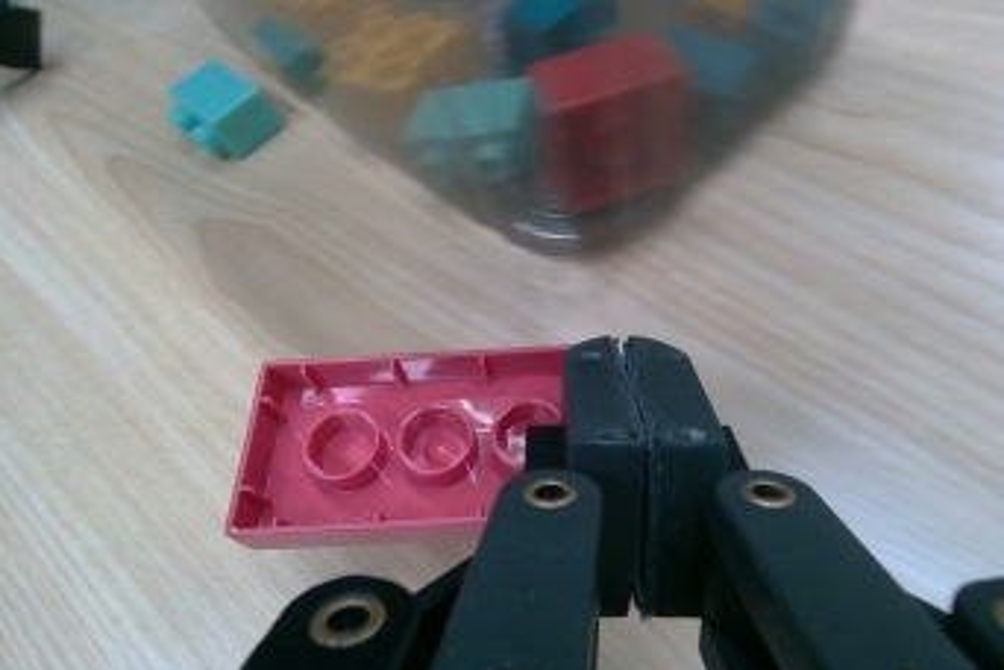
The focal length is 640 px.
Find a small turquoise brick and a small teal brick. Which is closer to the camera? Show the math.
Small turquoise brick: at (224, 116), depth: about 19.6 cm
Small teal brick: at (283, 48), depth: about 23.7 cm
Depths: 19.6 < 23.7
Answer: small turquoise brick
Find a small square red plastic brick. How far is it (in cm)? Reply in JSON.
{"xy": [623, 145], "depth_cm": 15.5}
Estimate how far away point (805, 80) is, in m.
0.181
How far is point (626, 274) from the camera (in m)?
0.158
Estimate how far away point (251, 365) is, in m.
0.163
